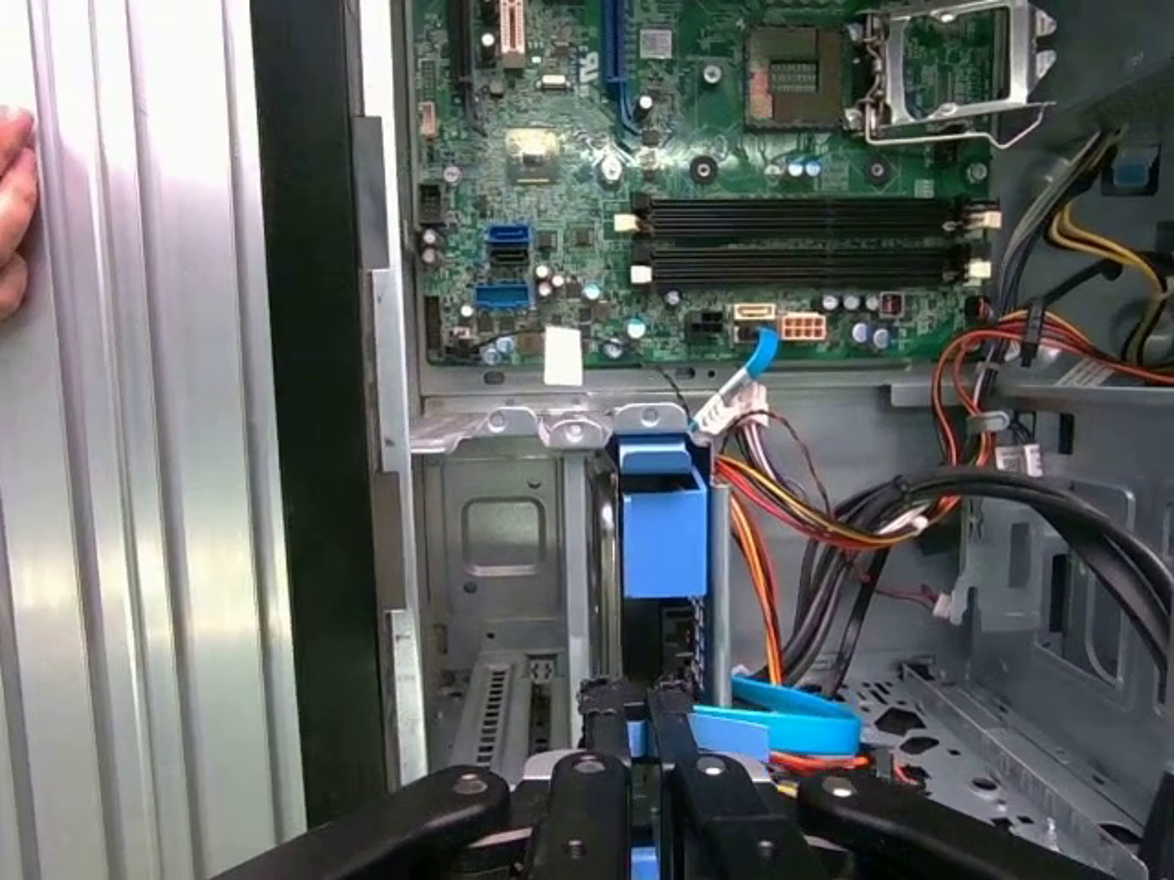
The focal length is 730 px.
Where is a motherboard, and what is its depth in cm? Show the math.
Position in the image: (650, 175)
Endpoints: (417, 183), (985, 183)
Apparent size = 985 - 417 = 568 px
True size: about 24.9 cm
Depth = focal length * true size / apparent size = 730 * 24.9 / 568 = 32.0 cm
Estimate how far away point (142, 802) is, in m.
0.350
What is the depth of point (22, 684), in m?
0.342
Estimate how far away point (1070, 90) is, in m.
0.283
